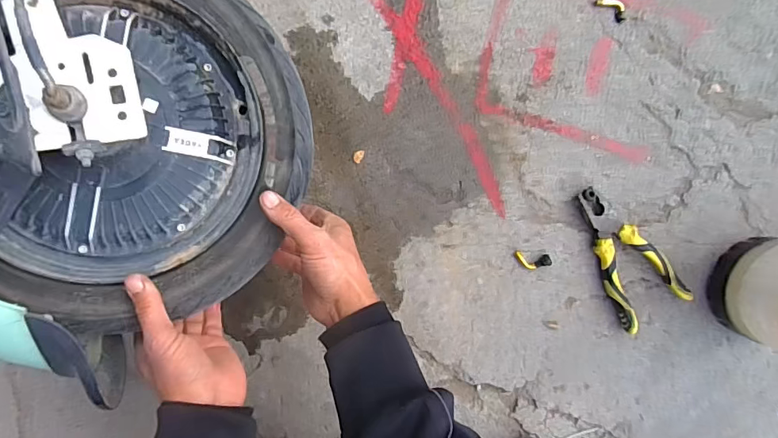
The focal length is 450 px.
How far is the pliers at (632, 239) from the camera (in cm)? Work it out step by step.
Opposite edges: (575, 196), (692, 299)
True span across the view ≈ 19.9 cm
Span in the image = √((692 - 575)² + (299 - 196)²) = 156 px
Distance from the camera = focal length × true span / span in the image = 450 × 19.9 / 156 = 57.4 cm
